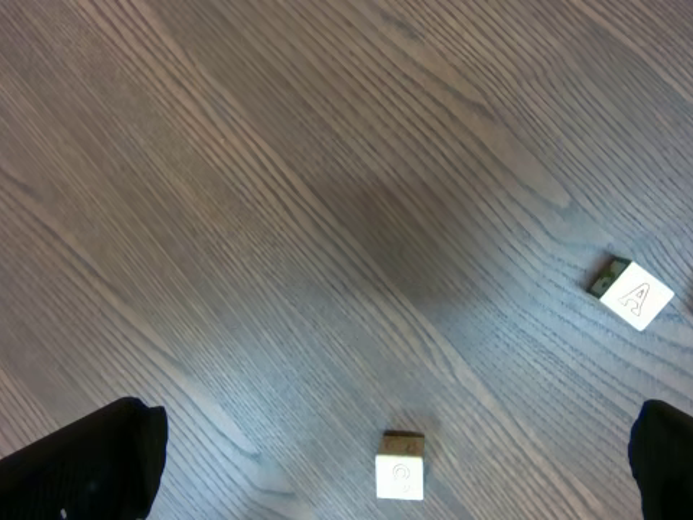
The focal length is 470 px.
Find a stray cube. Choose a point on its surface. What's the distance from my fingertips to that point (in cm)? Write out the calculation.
Where the fingertips would meet: at (375, 427), depth ≈ 9.5 cm
Stray cube: at (399, 460), depth ≈ 30.1 cm
Ahead = object depth − fingertip depth = 30.1 − 9.5 = 20.6 cm
Right of the fingertips ≈ 1.3 cm
Down from the fingertips ≈ 9.4 cm
Distance = √(ahead² + right² + down²) = √(20.6² + 1.3² + 9.4²) = 22.7 cm
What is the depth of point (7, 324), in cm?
37.0
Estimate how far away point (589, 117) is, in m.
0.291
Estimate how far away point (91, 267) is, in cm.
35.4
